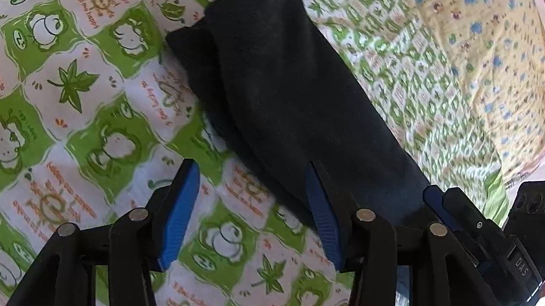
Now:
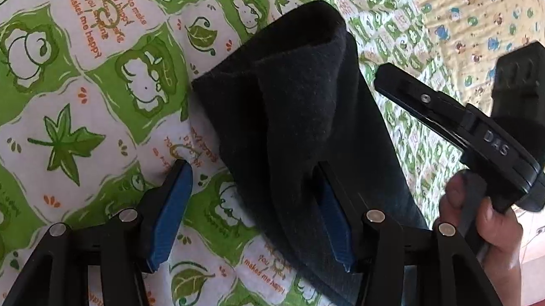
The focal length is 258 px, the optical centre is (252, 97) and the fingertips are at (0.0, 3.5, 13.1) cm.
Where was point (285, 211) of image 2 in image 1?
[249, 132]
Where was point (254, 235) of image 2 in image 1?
[227, 157]
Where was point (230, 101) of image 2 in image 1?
[195, 47]
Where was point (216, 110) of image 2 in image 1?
[182, 52]
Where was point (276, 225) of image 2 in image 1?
[244, 145]
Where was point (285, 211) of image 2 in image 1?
[249, 131]
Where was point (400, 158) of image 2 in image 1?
[382, 109]
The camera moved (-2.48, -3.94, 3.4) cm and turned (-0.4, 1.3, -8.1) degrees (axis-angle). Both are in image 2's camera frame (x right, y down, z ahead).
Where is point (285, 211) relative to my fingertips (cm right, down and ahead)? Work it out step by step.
In image 1: (249, 132)
Lens distortion: too large to triangulate
Estimated depth ~ 11.2 cm
Right of the camera ~ 1.6 cm
Down from the camera ~ 5.4 cm
From the fingertips = (right, down, depth) - fingertips = (1.6, 5.4, 11.2) - (0.0, 3.5, 13.1) = (1.6, 1.9, -1.9) cm
Is that point where the fingertips would close? maybe
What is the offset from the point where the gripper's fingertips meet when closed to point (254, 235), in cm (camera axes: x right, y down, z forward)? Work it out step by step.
In image 1: (227, 157)
Lens distortion: too large to triangulate
Estimated depth ~ 12.2 cm
Right of the camera ~ 0.1 cm
Down from the camera ~ 7.3 cm
From the fingertips = (right, down, depth) - fingertips = (0.1, 7.3, 12.2) - (0.0, 3.5, 13.1) = (0.1, 3.8, -0.9) cm
Is that point where the fingertips would close? no
